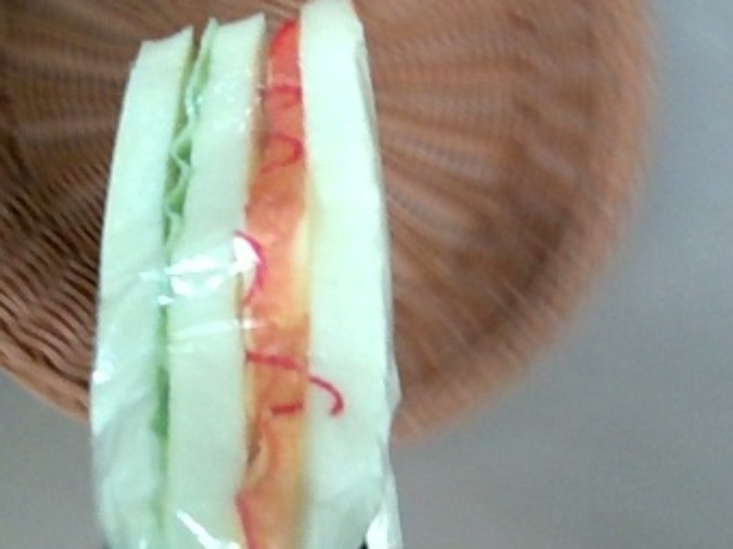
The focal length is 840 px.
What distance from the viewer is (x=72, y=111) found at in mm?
346

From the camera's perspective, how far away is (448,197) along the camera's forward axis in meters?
0.351

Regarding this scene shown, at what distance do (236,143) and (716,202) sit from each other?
0.285 m

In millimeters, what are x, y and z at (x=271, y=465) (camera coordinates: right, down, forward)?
(-14, 27, 124)

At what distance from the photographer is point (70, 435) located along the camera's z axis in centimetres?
41.4

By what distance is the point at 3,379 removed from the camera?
0.405 meters

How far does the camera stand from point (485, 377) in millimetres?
333

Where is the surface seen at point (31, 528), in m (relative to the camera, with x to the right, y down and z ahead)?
(-0.168, 0.127, 0.432)

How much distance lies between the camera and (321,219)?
0.133 metres

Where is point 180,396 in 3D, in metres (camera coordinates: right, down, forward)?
(-0.027, 0.018, 0.126)

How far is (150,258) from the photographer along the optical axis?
5.22 inches

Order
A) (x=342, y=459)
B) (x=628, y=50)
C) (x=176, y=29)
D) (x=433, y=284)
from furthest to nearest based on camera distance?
1. (x=433, y=284)
2. (x=176, y=29)
3. (x=628, y=50)
4. (x=342, y=459)

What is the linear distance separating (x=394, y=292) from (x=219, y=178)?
0.759 ft

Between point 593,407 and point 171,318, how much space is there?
30.6 cm

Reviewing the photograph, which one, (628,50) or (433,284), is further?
(433,284)

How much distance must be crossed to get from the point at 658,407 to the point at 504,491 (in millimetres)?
83

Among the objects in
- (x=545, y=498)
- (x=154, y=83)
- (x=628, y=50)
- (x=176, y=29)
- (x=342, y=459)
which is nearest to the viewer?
(x=342, y=459)

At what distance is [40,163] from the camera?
35.0 cm

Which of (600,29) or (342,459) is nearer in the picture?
(342,459)

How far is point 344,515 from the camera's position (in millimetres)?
124

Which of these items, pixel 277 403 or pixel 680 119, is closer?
pixel 277 403

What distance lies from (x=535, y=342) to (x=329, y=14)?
0.206 m

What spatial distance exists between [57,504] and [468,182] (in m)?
0.260
